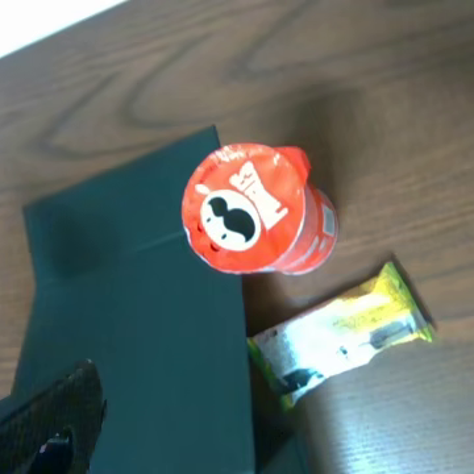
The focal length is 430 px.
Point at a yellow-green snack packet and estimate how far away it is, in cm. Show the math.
Position in the image: (324, 342)
Endpoints: (268, 378), (413, 299)
Apparent size = √((413 - 268)² + (378 - 299)²) = 165 px
Physical size ≈ 11.5 cm
Depth = focal length × physical size / apparent size = 430 × 11.5 / 165 = 30.0 cm
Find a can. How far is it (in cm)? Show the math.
Position in the image: (260, 219)
Endpoints: (260, 145), (260, 271)
Apparent size = 271 - 145 = 126 px
Physical size ≈ 6.7 cm
Depth = focal length × physical size / apparent size = 430 × 6.7 / 126 = 22.9 cm
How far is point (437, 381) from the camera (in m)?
0.29
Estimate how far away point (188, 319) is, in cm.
29.8
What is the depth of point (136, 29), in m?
0.38
